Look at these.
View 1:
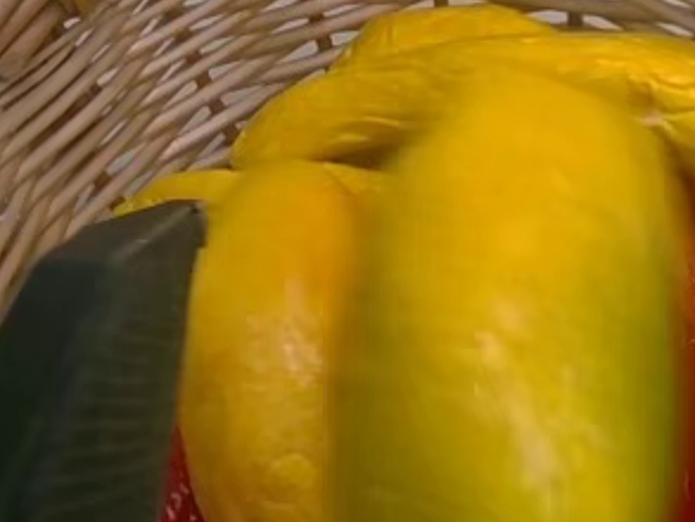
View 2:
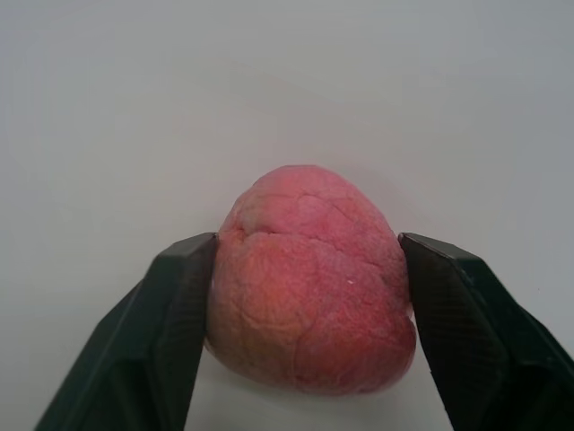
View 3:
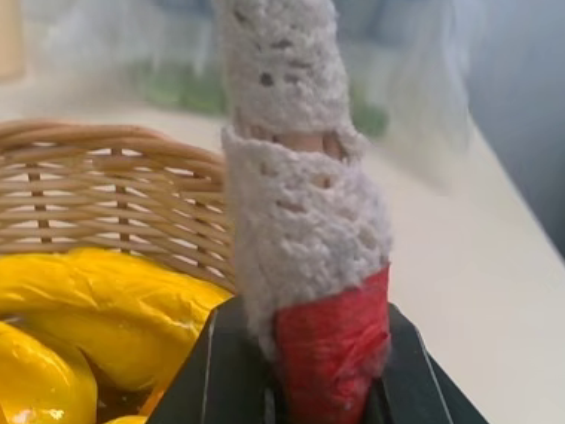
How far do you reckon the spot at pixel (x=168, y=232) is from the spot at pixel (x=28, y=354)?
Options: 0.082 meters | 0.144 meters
0.082 meters
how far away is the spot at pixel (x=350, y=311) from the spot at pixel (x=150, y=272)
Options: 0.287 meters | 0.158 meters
0.158 meters
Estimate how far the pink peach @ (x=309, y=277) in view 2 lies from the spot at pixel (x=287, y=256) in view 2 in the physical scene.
0.007 meters
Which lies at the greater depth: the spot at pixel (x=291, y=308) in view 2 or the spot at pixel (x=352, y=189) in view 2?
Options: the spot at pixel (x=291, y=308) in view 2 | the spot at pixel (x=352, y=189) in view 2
the spot at pixel (x=352, y=189) in view 2
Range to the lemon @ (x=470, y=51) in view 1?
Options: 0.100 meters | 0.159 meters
0.159 meters
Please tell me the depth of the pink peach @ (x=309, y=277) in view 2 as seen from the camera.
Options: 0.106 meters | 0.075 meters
0.075 meters
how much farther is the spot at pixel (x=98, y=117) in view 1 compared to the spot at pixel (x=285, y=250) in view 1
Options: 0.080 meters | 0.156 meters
0.080 meters
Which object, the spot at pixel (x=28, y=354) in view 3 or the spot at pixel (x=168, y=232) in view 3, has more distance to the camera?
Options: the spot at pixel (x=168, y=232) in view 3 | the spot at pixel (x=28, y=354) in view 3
the spot at pixel (x=168, y=232) in view 3
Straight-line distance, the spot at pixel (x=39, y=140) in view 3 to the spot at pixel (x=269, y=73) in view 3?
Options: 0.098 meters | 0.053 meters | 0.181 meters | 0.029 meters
0.181 meters
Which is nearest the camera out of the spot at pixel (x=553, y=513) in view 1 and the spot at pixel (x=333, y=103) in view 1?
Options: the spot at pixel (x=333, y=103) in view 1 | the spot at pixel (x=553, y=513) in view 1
the spot at pixel (x=553, y=513) in view 1
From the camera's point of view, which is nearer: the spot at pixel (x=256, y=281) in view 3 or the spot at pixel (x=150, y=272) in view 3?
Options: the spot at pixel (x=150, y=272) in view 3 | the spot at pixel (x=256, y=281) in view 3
the spot at pixel (x=256, y=281) in view 3
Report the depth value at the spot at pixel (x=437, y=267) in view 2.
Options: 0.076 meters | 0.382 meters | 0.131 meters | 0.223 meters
0.076 meters
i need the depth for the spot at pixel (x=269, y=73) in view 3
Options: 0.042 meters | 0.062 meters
0.062 meters
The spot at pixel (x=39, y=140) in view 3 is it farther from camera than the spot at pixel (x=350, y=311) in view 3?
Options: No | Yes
Yes
